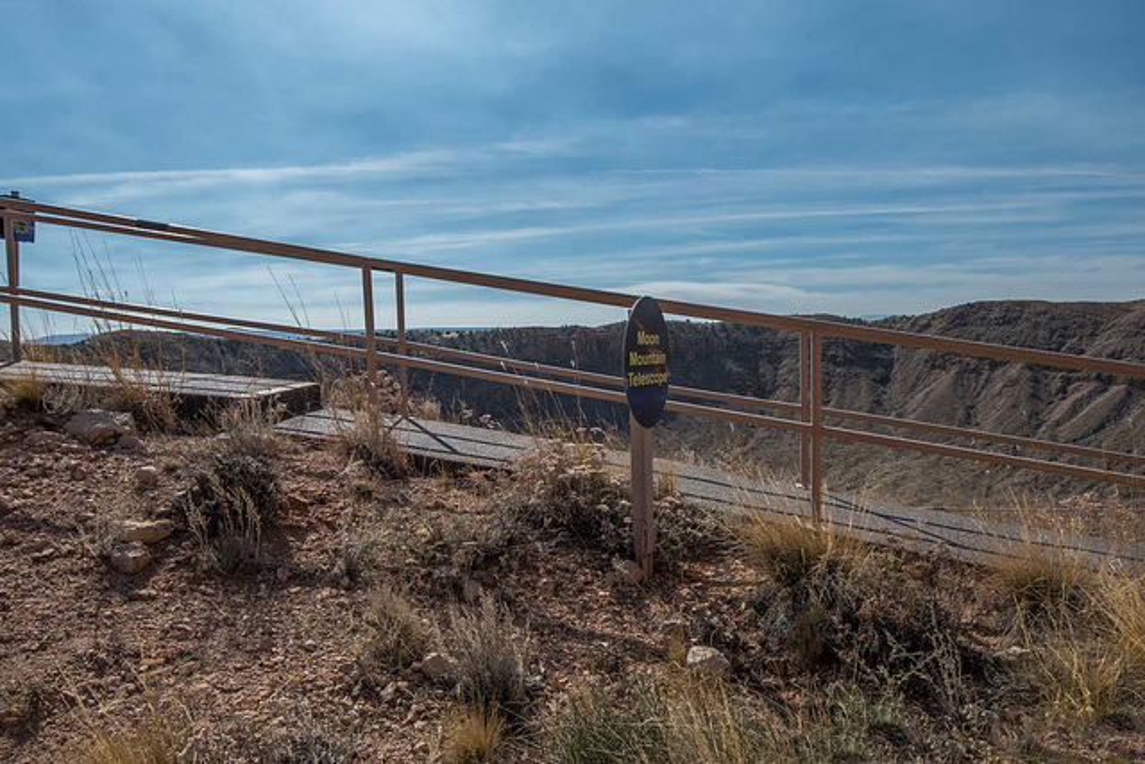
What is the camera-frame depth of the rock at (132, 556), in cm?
444.9
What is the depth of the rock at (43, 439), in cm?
583.2
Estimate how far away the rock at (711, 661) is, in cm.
384.4
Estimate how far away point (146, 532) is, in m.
4.664
